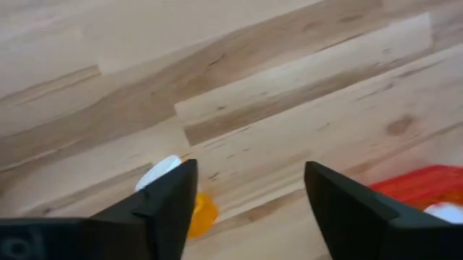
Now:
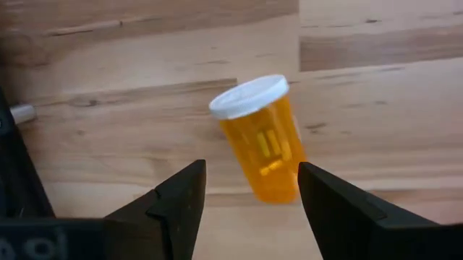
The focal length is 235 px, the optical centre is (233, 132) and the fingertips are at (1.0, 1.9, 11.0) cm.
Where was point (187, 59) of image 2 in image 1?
[114, 160]
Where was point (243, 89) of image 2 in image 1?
[156, 168]
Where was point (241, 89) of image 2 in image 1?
[155, 170]
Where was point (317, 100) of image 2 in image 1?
[208, 160]
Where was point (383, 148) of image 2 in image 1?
[258, 176]
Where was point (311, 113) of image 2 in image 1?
[208, 168]
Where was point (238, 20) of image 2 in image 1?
[140, 128]
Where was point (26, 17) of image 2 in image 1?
out of view
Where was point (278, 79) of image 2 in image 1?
[175, 158]
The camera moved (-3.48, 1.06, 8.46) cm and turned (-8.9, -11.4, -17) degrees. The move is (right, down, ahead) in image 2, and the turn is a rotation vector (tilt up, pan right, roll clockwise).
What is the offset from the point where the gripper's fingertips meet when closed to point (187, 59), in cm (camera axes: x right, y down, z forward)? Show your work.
Match in image 1: (114, 160)
Lens distortion: small
Corrected for the turn = (114, 160) rotated by (8.9, 11.4, 17) degrees = (170, 96)
Parallax in y = 96 - 59 = 37 px
Pixels from centre = 96 - 132 = -36 px
Depth = (focal length * move down - pixels from centre * move ahead) / parallax = (235 * 1.06 - (-36) * 8.46) / 37 = (249.1 - (-304.56)) / 37 = 553.66 / 37 = 15.0 cm
Right of the camera = (x - centre x) * depth / focal length = (187 - 233) * 15.0 / 235 = -2.9 cm
Down from the camera = (y - centre y) * depth / focal length = (59 - 132) * 15.0 / 235 = -4.7 cm
From the fingertips = (right, down, depth) - fingertips = (-2.9, -4.7, 15.0) - (1.0, 1.9, 11.0) = (-3.9, -6.6, 4.0) cm
Between the fingers? no
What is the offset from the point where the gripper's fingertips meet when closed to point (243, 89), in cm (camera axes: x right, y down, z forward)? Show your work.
Match in image 1: (156, 168)
Lens distortion: small
Corrected for the turn = (156, 168) rotated by (8.9, 11.4, 17) degrees = (203, 115)
Parallax in x = 203 - 243 = -40 px
Pixels from centre = 203 - 233 = -30 px
Depth = (focal length * move right - pixels from centre * move ahead) / parallax = (235 * (-3.48) - (-30) * 8.46) / (-40) = (-817.8 - (-253.8)) / (-40) = -564 / (-40) = 14.1 cm
Right of the camera = (x - centre x) * depth / focal length = (243 - 233) * 14.1 / 235 = 0.6 cm
Down from the camera = (y - centre y) * depth / focal length = (89 - 132) * 14.1 / 235 = -2.6 cm
From the fingertips = (right, down, depth) - fingertips = (0.6, -2.6, 14.1) - (1.0, 1.9, 11.0) = (-0.4, -4.5, 3.1) cm
Between the fingers? no
